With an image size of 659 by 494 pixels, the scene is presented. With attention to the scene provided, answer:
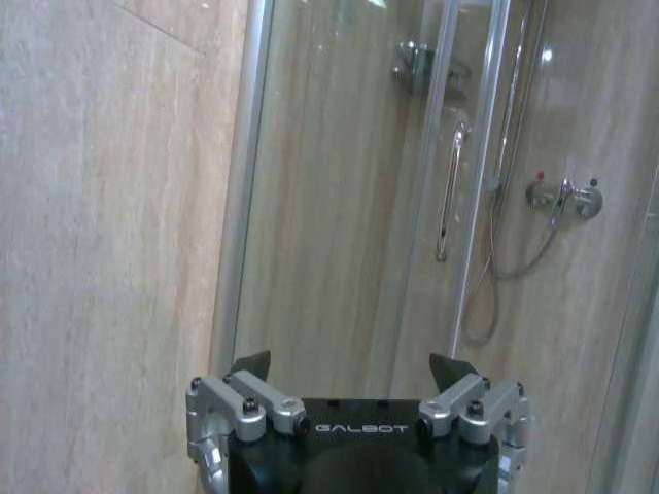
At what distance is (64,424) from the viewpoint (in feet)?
1.71

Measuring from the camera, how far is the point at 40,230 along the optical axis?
0.46 metres

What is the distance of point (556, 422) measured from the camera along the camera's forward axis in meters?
1.04

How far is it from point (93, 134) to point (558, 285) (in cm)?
121.9

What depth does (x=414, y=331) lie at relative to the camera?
20.73 inches

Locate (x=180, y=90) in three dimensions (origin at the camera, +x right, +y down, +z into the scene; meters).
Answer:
(-0.269, -0.210, 0.591)

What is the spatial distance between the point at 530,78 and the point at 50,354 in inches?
52.87

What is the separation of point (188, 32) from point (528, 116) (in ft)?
3.41

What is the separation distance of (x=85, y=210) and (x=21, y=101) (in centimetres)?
12.5

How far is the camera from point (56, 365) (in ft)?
1.64

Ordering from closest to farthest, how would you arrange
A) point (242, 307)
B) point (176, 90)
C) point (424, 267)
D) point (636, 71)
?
point (424, 267)
point (176, 90)
point (242, 307)
point (636, 71)

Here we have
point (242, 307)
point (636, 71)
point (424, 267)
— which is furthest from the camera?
point (636, 71)

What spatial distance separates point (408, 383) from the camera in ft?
1.75

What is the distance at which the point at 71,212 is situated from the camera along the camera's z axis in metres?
0.48

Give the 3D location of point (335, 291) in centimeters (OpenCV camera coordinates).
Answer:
(0.3, 5.6, 58.5)

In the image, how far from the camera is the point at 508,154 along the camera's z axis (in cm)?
112.5

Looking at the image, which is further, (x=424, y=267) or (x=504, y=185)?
(x=504, y=185)

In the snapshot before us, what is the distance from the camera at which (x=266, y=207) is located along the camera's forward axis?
26.89 inches

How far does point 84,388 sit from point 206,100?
1.382ft

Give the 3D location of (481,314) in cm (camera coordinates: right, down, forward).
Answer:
(51.1, 17.0, 115.7)

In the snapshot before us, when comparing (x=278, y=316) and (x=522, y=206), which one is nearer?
(x=278, y=316)

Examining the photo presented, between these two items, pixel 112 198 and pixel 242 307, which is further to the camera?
pixel 242 307

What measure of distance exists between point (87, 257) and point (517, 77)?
4.077ft
